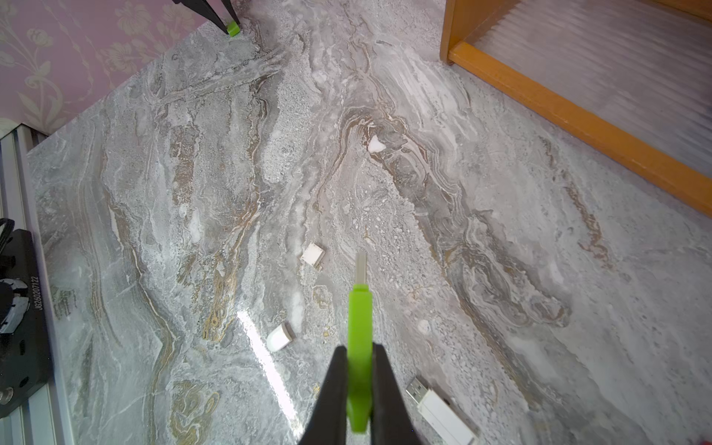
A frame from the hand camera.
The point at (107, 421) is 0cm above the table.
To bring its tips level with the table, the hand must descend 13cm.
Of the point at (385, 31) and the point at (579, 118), the point at (385, 31) is lower.
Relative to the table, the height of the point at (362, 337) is 14cm.
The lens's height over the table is 23cm.
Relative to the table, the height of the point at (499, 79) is 2cm.
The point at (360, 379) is 15cm above the table.
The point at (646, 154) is 2cm above the table.
